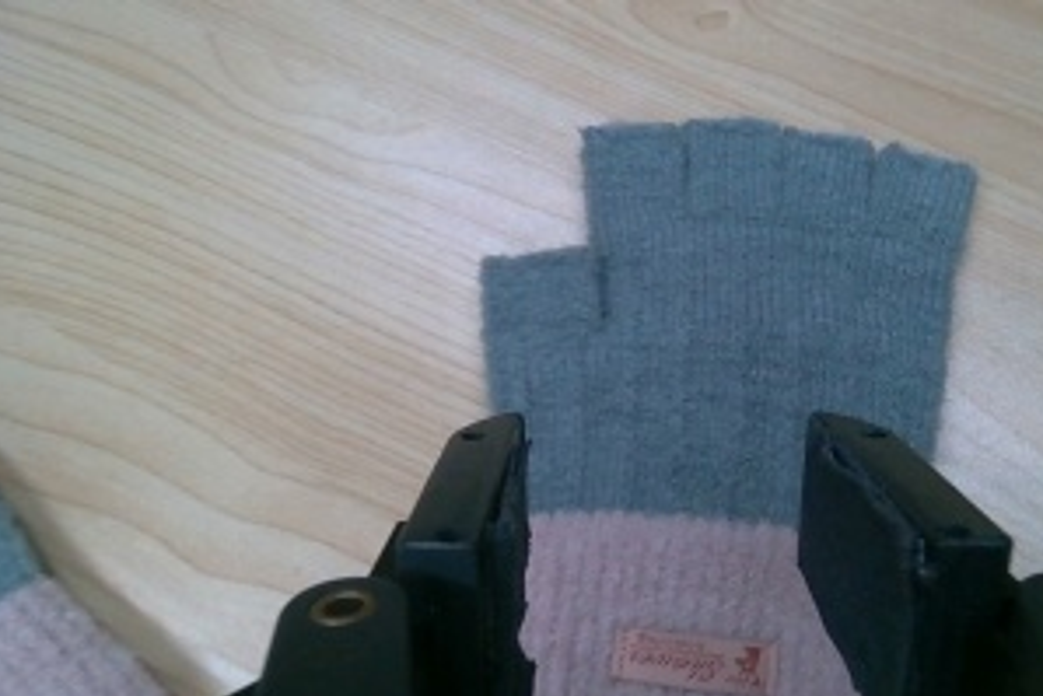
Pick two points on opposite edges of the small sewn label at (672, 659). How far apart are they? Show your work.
Real size ≈ 3.4 cm
Endpoints: (615, 653), (775, 672)
Apparent size = √((775 − 615)² + (672 − 653)²) = 161 px
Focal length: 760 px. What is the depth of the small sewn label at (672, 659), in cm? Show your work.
Depth = focal length × real size ÷ apparent size = 760 × 3.4 ÷ 161 = 16.0 cm
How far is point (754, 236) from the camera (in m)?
0.181
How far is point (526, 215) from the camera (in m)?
0.197
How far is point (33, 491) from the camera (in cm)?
18.8
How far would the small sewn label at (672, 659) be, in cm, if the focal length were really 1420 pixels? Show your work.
Depth = focal length × real size ÷ apparent size = 1420 × 3.4 ÷ 161 = 30.0 cm
